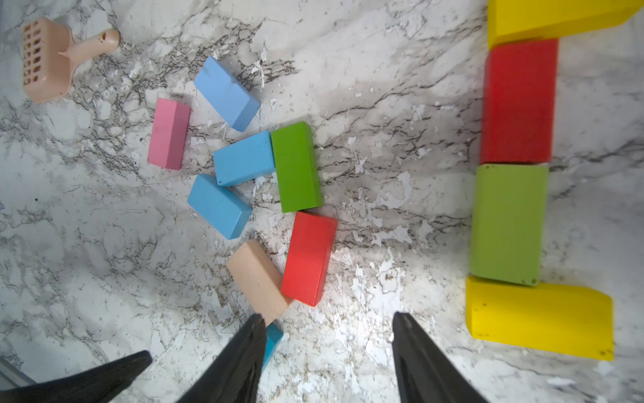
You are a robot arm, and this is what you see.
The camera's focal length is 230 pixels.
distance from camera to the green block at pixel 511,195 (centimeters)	12
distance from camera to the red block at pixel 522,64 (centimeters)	12
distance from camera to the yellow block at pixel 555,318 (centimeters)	12
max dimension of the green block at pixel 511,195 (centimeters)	6
